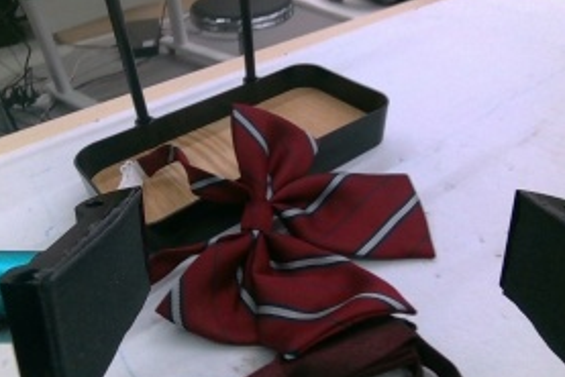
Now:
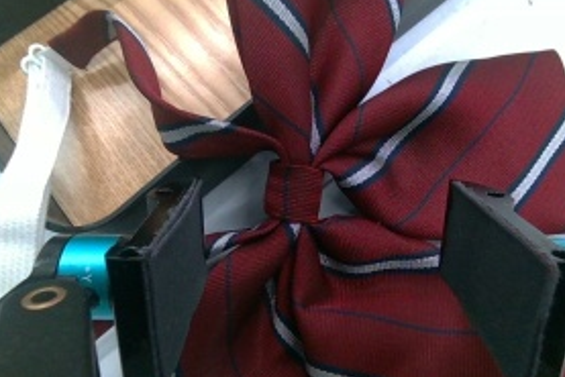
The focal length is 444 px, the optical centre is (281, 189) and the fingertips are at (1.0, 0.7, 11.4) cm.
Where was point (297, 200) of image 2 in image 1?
[258, 219]
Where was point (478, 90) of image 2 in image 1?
[357, 183]
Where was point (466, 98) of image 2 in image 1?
[350, 185]
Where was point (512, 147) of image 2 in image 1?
[378, 211]
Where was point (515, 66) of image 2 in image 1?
[379, 176]
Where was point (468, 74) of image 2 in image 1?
[351, 175]
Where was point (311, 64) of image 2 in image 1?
[270, 161]
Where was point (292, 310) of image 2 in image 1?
[251, 276]
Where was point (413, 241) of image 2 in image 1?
[322, 249]
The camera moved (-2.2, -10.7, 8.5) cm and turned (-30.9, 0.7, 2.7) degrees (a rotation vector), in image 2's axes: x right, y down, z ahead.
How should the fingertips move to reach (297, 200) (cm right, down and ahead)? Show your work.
In image 1: (258, 219)
Lens distortion: small
With the camera's turn undone = (258, 219) rotated by (30.9, -0.7, -2.7) degrees = (245, -36)
Parallax in y = -36 − 200 = -236 px
Pixels from centre = -36 − 189 = -225 px
Depth = (focal length × move down − pixels from centre × move ahead) ÷ parallax = (444 × (-10.7) − (-225) × 8.5) ÷ (-236) = (-4750.8 − (-1912.5)) ÷ (-236) = -2838.3 ÷ (-236) = 12.0 cm
Right of the camera = (x − centre x) × depth ÷ focal length = (297 − 281) × 12.0 ÷ 444 = 0.4 cm
Down from the camera = (y − centre y) × depth ÷ focal length = (200 − 189) × 12.0 ÷ 444 = 0.3 cm
Offset = (right, down, depth) − fingertips = (0.4, 0.3, 12.0) − (1.0, 0.7, 11.4) = (-0.6, -0.4, 0.6) cm
Would closing now pinch that exact spot? maybe
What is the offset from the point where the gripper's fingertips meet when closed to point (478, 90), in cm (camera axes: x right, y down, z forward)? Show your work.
In image 1: (357, 183)
Lens distortion: small
With the camera's turn undone = (357, 183) rotated by (30.9, -0.7, -2.7) degrees = (357, -89)
Parallax in y = -89 − 90 = -179 px
Pixels from centre = -89 − 189 = -278 px
Depth = (focal length × move down − pixels from centre × move ahead) ÷ parallax = (444 × (-10.7) − (-278) × 8.5) ÷ (-179) = (-4750.8 − (-2363)) ÷ (-179) = -2387.8 ÷ (-179) = 13.3 cm
Right of the camera = (x − centre x) × depth ÷ focal length = (478 − 281) × 13.3 ÷ 444 = 5.9 cm
Down from the camera = (y − centre y) × depth ÷ focal length = (90 − 189) × 13.3 ÷ 444 = -3.0 cm
Offset = (right, down, depth) − fingertips = (5.9, -3.0, 13.3) − (1.0, 0.7, 11.4) = (4.9, -3.7, 1.9) cm
Would closing now pinch that exact spot? no
